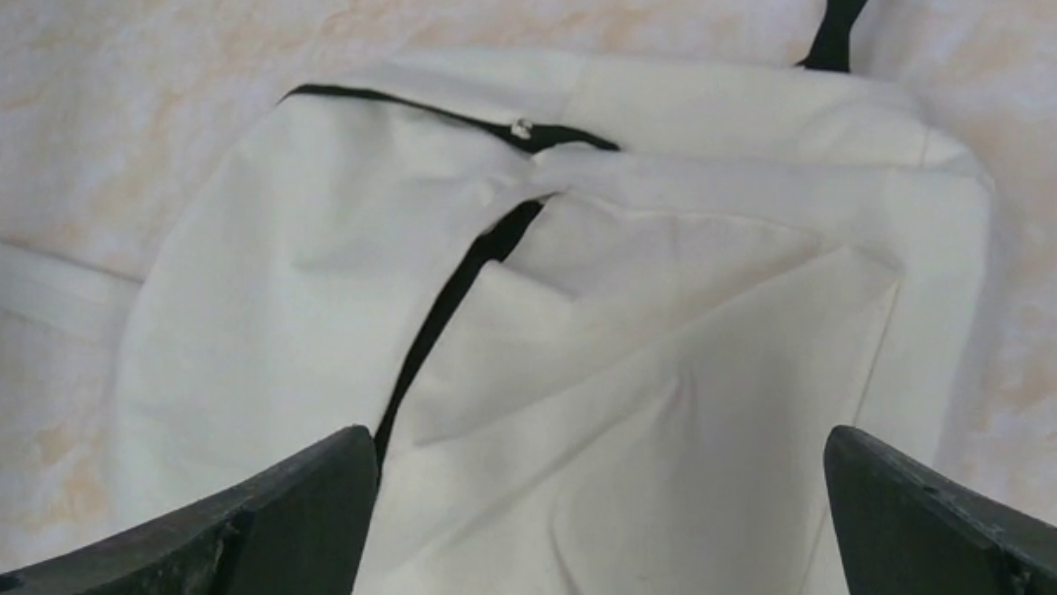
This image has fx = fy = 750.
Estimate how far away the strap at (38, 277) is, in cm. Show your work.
Real size: about 4.8 cm
Edges: (26, 318), (45, 255)
Size in pixels = sqrt((45 - 26)^2 + (318 - 255)^2) = 66 px
Depth = focal length * real size / size in pixels = 750 * 4.8 / 66 = 54.5 cm
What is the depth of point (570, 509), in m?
0.25
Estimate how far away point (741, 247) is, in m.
0.27
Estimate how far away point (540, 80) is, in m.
0.36
